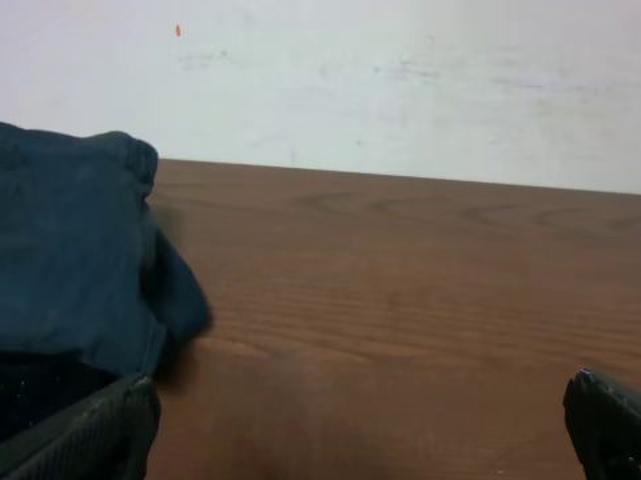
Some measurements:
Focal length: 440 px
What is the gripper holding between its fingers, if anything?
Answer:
Nothing
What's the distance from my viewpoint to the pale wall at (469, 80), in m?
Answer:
0.541
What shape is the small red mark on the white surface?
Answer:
A small upright oval
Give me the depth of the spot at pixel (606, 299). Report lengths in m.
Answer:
0.386
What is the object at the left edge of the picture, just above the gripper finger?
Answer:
It is a piece of folded dark blue fabric.
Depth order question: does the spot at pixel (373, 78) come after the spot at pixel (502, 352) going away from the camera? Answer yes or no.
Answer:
yes
